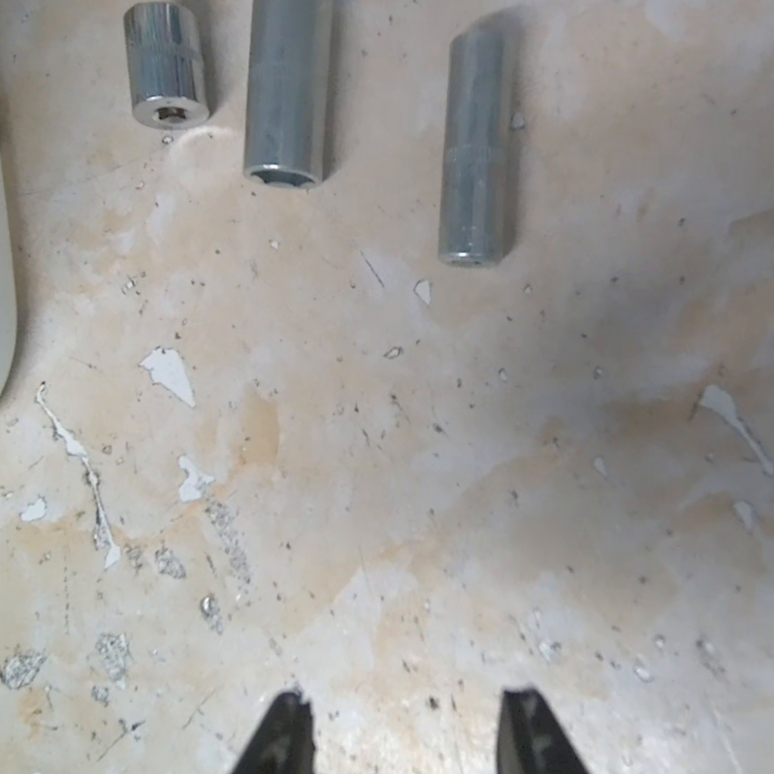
For a robot that picked up the taller socket at <290, 41>, which way would it carry it to reach the short socket at <160, 24>, left or right in the frame?
Answer:
left
Is the short socket at <160, 24> wider than 30 millimeters in width?
Answer:
nope
